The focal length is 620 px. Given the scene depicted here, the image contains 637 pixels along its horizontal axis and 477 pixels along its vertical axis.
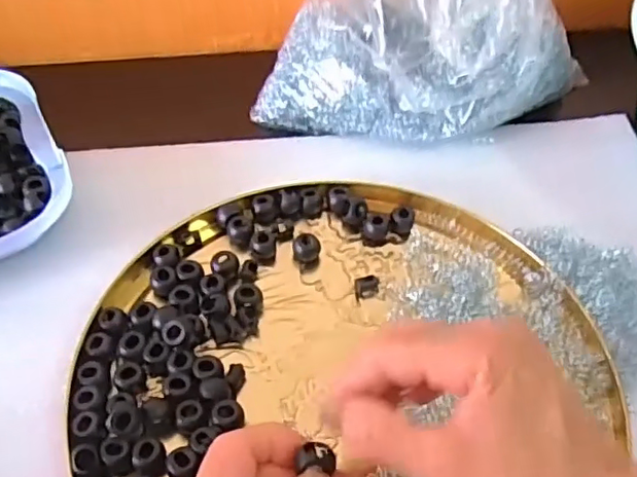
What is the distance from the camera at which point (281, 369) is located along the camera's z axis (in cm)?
34.6

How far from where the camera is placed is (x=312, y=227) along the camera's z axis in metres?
0.416

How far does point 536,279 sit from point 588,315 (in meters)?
0.037

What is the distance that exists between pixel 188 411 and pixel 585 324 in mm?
235

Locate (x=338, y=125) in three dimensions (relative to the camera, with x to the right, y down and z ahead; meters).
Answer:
(0.014, -0.079, 0.471)

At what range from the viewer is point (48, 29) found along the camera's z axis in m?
0.520

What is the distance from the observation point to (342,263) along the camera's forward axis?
397mm

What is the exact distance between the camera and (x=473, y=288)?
375mm

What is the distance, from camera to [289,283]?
0.385m

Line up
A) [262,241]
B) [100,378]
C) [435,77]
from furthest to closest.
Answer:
[435,77]
[262,241]
[100,378]

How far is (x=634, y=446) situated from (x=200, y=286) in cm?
25.7

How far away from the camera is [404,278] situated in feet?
1.275

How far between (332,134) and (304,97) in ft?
0.111

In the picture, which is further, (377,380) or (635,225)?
(635,225)

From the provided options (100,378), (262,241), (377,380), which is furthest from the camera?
(262,241)

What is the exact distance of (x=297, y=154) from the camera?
0.469 m

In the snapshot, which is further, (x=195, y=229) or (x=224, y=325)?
(x=195, y=229)

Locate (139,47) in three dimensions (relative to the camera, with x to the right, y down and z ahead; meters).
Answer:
(-0.151, -0.156, 0.544)

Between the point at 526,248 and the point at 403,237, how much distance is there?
7.7cm

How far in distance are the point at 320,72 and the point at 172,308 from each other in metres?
0.208

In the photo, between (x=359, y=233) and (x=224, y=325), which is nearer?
(x=224, y=325)

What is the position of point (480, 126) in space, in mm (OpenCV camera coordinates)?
(117, -77, 468)

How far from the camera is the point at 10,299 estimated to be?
1.256 feet
